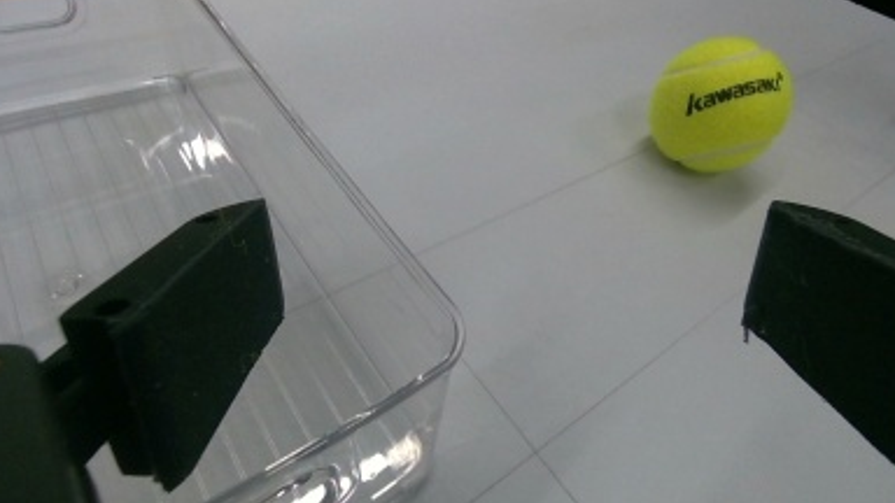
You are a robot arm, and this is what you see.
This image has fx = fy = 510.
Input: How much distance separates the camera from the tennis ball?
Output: The camera depth at the tennis ball is 9.2 inches.
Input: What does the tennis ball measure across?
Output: The estimated width of the tennis ball is 2.4 inches.
